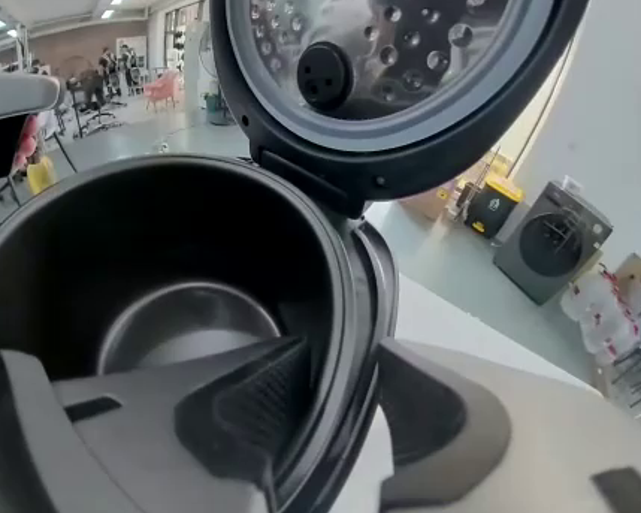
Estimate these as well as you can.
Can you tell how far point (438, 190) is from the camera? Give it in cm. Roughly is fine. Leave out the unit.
177
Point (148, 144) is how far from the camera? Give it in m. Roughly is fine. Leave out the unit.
2.23
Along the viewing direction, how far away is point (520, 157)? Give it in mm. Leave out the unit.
1642
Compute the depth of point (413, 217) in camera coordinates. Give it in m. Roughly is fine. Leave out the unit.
1.93
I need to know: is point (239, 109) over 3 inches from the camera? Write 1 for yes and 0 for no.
1
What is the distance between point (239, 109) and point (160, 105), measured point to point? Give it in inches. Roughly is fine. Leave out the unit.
210
